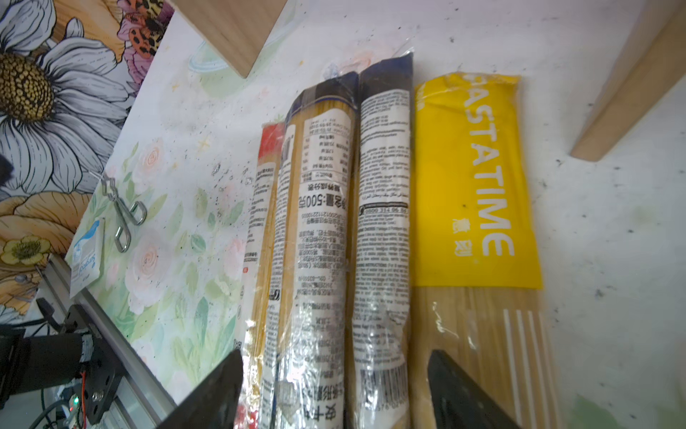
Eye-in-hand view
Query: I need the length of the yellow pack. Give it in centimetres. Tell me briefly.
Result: About 13.9 cm, I think.
